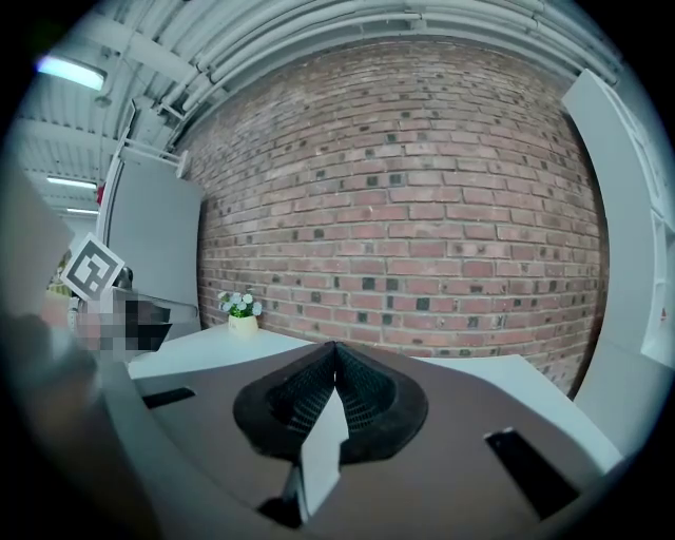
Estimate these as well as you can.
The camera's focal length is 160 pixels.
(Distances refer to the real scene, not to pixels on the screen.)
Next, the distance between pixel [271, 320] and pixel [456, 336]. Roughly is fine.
Close to 708 millimeters.
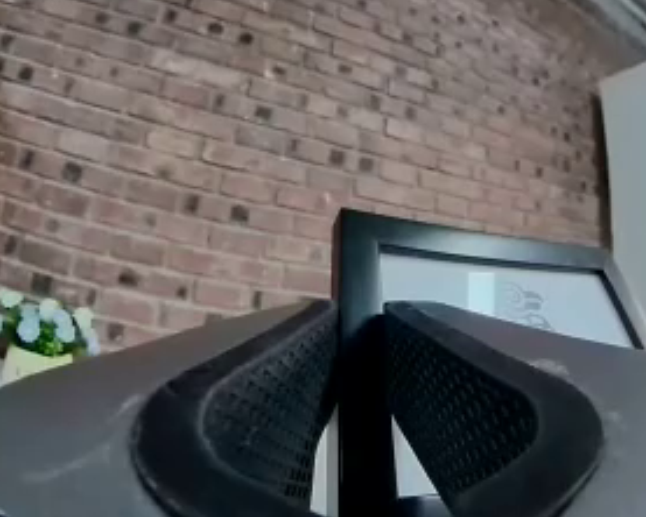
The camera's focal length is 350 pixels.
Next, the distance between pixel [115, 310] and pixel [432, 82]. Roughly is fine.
Close to 967 millimeters.
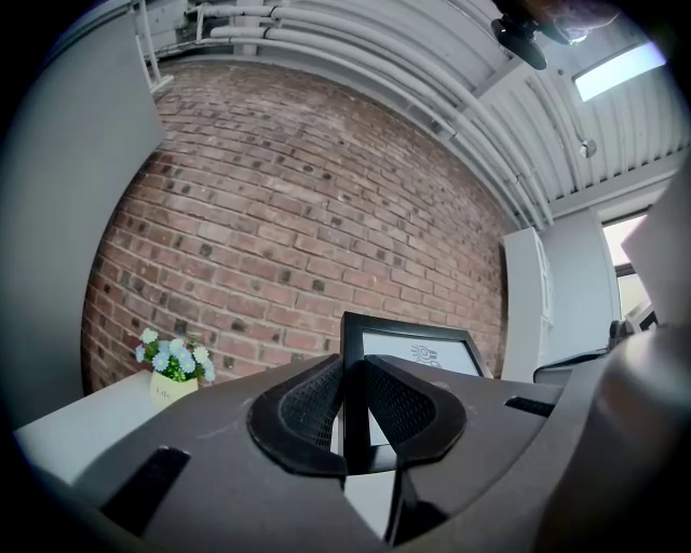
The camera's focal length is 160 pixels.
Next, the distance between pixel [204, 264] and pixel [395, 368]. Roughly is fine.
Close to 541 millimeters.
